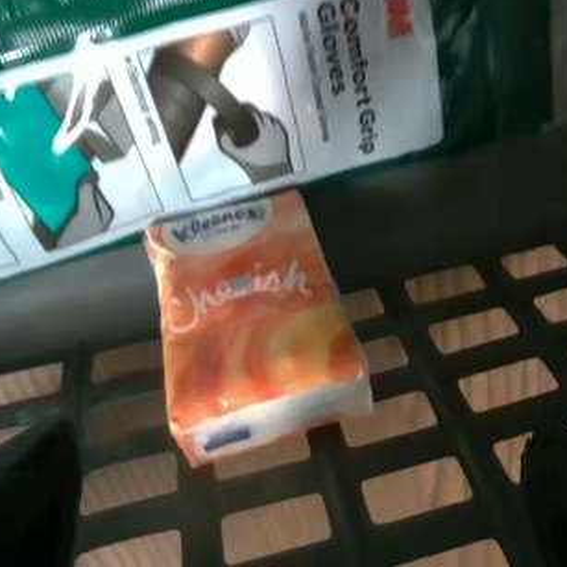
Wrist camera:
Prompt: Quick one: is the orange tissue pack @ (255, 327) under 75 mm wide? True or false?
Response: true

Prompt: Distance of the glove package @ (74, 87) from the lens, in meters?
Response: 0.165 m

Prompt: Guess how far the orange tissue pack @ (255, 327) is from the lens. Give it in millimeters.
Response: 156 mm

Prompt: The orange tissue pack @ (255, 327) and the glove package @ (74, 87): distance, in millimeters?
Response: 82 mm

